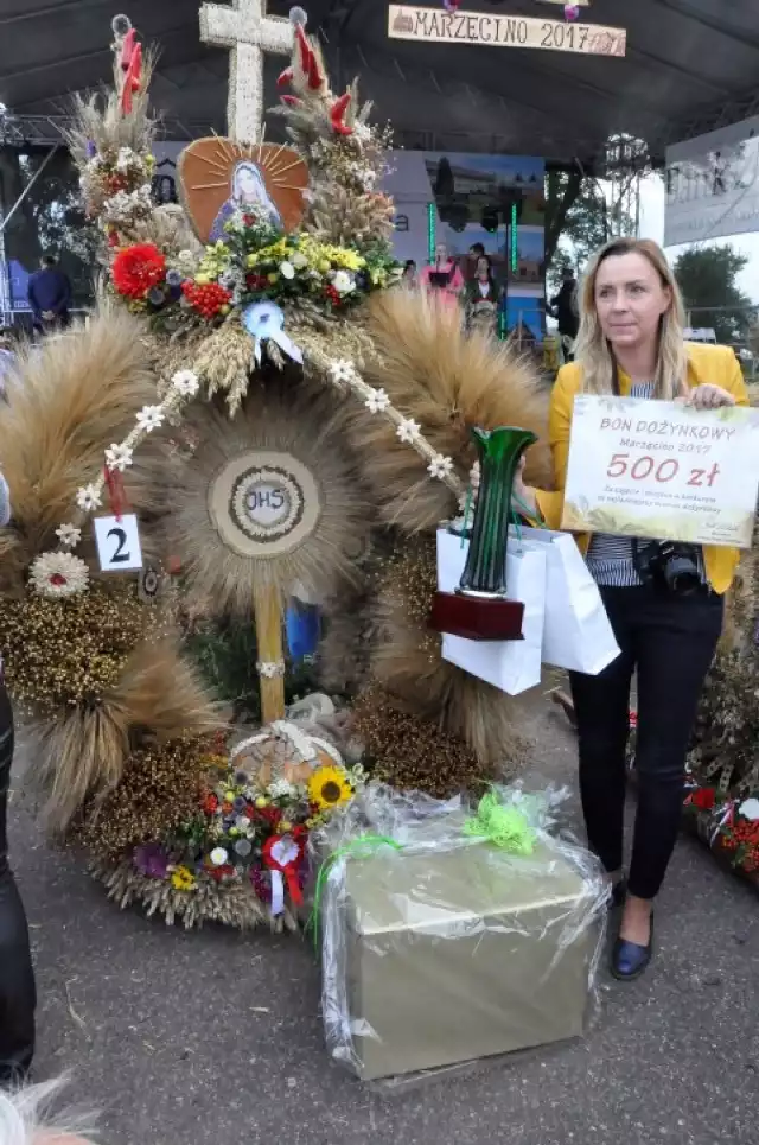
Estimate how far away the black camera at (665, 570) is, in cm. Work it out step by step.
Edge pixels: (634, 567), (703, 567)
Actual span ≈ 16.1 cm
Span in the image = 703 - 634 = 69 px
Focal length ≈ 930 px
Depth = focal length × actual span / span in the image = 930 × 16.1 / 69 = 217.0 cm
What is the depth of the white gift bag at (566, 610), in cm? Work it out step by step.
Edge pixels: (548, 529), (585, 674)
Actual span ≈ 33.7 cm
Span in the image = √((585 - 548)² + (674 - 529)²) = 150 px
Depth = focal length × actual span / span in the image = 930 × 33.7 / 150 = 208.9 cm
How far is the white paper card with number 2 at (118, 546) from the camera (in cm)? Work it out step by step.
Edge pixels: (122, 514), (122, 572)
Actual span ≈ 14.5 cm
Span in the image = 572 - 514 = 58 px
Depth = focal length × actual span / span in the image = 930 × 14.5 / 58 = 232.5 cm
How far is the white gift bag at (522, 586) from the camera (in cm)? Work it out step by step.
Edge pixels: (509, 538), (509, 696)
Actual span ≈ 36.9 cm
Span in the image = 696 - 538 = 158 px
Depth = focal length × actual span / span in the image = 930 × 36.9 / 158 = 217.2 cm
